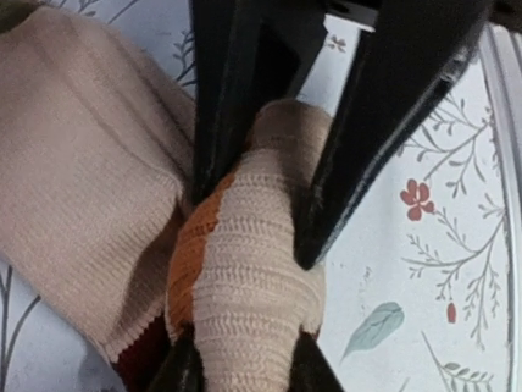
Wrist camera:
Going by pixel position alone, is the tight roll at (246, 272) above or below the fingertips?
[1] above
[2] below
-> [1] above
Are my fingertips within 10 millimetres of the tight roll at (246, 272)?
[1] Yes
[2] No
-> [2] No
